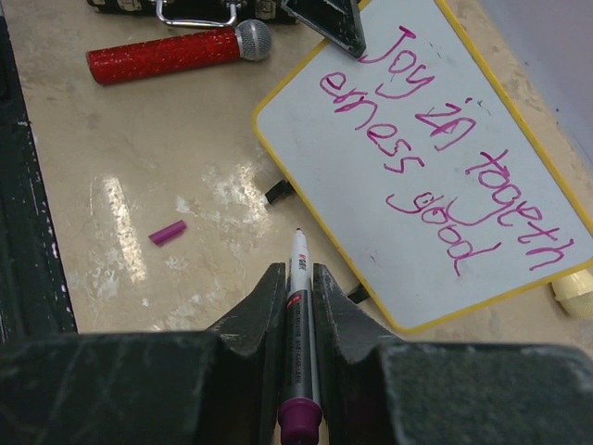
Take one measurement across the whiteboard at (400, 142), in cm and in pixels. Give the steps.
Real size ~ 27.7 cm
Edge pixels: (337, 48), (503, 296)
Size in pixels = sqrt((503 - 337)**2 + (296 - 48)**2) = 298 px
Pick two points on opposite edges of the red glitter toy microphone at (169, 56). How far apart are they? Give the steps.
Real size ~ 22.8 cm
Edge pixels: (90, 72), (270, 36)
Size in pixels = sqrt((270 - 90)**2 + (72 - 36)**2) = 184 px
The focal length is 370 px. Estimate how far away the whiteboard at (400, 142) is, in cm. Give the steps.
Depth = focal length * real size / size in pixels = 370 * 27.7 / 298 = 34.4 cm
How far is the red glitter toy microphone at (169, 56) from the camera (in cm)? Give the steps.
Depth = focal length * real size / size in pixels = 370 * 22.8 / 184 = 45.8 cm
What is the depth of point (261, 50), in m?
0.480
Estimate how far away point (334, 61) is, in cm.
33.3
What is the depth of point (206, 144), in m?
0.460
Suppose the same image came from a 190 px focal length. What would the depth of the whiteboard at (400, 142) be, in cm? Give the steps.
Depth = focal length * real size / size in pixels = 190 * 27.7 / 298 = 17.7 cm
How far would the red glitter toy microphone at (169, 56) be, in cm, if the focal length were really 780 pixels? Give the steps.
Depth = focal length * real size / size in pixels = 780 * 22.8 / 184 = 96.7 cm
